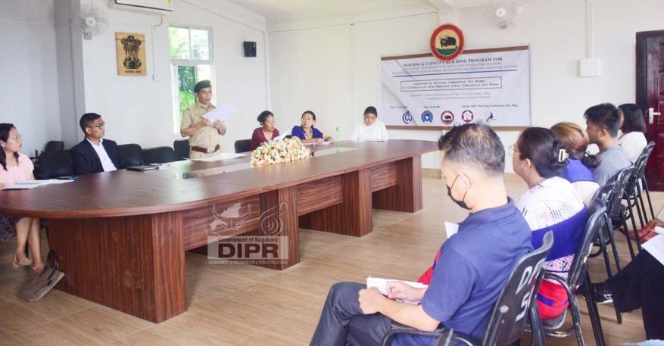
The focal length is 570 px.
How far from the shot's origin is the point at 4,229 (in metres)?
4.01

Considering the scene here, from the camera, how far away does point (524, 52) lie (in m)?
7.09

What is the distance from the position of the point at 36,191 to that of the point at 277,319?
1.63m

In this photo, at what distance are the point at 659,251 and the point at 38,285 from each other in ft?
11.1

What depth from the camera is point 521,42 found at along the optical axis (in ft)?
23.4

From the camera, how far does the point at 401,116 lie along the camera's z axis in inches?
323

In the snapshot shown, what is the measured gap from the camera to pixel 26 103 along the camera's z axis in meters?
6.90

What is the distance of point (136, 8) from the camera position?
22.6 feet

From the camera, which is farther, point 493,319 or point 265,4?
point 265,4

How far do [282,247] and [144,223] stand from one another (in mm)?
1187

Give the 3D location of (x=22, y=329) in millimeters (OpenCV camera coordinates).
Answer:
(-1642, 831, 3006)

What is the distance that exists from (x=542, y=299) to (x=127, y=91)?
6.08 metres

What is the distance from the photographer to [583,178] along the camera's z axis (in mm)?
2848

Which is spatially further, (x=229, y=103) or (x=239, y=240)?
(x=229, y=103)

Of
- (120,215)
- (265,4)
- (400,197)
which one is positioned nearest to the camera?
(120,215)

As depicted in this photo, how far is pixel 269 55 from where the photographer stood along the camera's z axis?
9.38 metres

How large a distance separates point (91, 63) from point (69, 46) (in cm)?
44

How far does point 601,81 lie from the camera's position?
666 centimetres

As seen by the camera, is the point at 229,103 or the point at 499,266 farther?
the point at 229,103

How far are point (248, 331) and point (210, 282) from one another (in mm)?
901

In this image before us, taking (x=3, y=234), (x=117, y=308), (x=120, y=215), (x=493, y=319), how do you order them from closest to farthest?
(x=493, y=319), (x=120, y=215), (x=117, y=308), (x=3, y=234)

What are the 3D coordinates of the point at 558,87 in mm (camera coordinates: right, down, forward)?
(2781, -1051, 6965)

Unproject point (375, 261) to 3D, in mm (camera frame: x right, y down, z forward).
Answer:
(311, 638, 4086)
